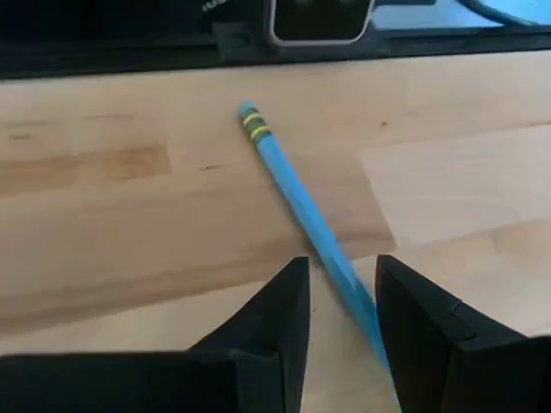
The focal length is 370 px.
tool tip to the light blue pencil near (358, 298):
1.3 centimeters
